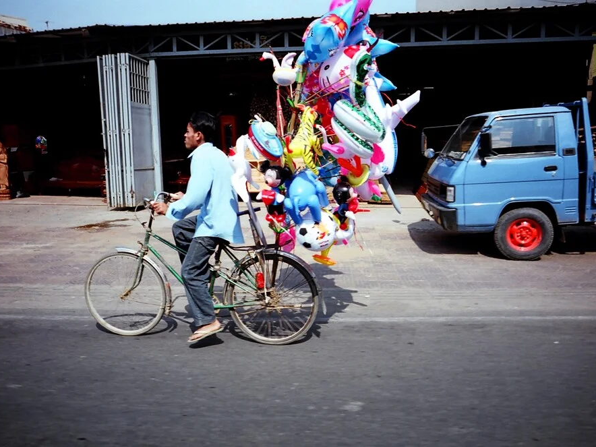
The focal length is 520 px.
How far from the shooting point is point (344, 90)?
436cm

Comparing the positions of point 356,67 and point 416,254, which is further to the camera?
point 416,254

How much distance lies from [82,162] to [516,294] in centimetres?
1346

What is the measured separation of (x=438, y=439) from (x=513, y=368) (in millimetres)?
1287

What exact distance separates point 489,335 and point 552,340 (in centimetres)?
52

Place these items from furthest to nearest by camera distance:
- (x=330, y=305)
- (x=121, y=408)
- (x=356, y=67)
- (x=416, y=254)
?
(x=416, y=254), (x=330, y=305), (x=356, y=67), (x=121, y=408)

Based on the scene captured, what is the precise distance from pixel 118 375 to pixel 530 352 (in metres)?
3.32

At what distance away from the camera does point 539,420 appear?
327cm

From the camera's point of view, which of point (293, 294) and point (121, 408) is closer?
point (121, 408)

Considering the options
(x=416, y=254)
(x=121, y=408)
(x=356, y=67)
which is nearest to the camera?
(x=121, y=408)

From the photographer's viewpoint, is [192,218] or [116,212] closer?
[192,218]

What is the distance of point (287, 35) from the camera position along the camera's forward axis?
1248 cm

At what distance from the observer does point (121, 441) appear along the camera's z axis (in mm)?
3059

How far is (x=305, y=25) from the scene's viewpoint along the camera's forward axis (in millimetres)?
12258

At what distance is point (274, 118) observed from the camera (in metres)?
16.1

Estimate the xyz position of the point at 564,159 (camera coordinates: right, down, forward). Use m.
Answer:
(3.70, -0.89, 7.24)

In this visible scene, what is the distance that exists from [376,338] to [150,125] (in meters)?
10.1

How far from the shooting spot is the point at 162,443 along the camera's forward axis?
3042 millimetres

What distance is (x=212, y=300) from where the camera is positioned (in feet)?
14.6

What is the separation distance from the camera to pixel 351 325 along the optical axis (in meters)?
5.05

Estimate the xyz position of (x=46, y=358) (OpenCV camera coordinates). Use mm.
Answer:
(-2055, 1104, 4267)

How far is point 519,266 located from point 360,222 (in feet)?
12.9

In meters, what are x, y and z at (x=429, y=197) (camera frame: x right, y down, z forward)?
(2.13, -0.43, 8.44)
